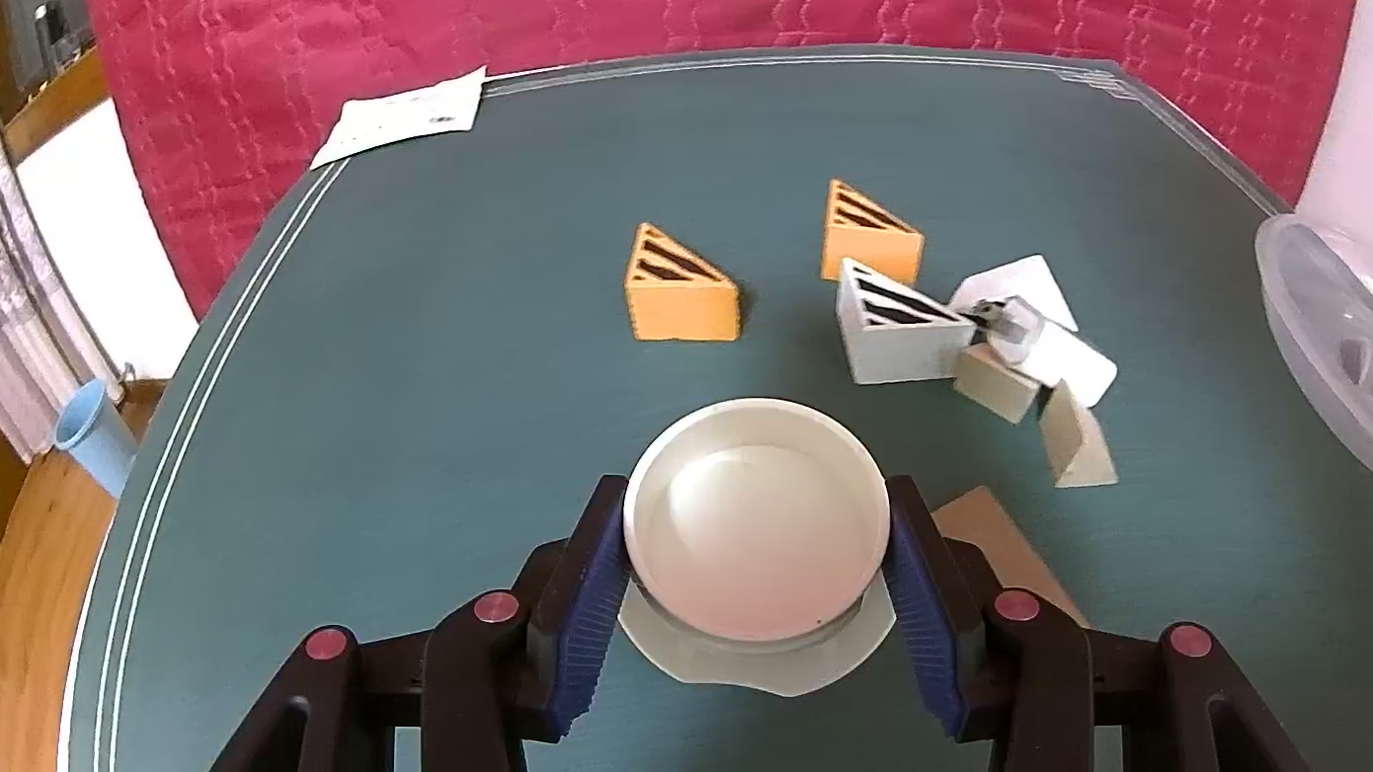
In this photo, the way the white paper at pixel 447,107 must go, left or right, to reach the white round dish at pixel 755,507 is right.
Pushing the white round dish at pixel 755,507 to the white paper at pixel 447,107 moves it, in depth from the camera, farther
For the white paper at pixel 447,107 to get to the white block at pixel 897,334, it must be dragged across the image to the right.
